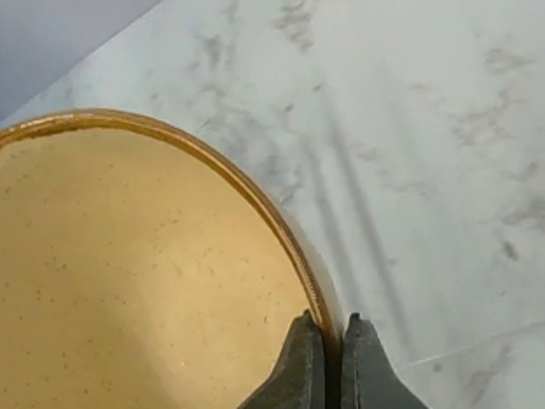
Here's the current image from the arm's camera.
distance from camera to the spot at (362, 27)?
19.3 inches

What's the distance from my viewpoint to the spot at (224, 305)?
6.4 inches

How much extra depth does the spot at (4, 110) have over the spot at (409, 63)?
10.6 inches

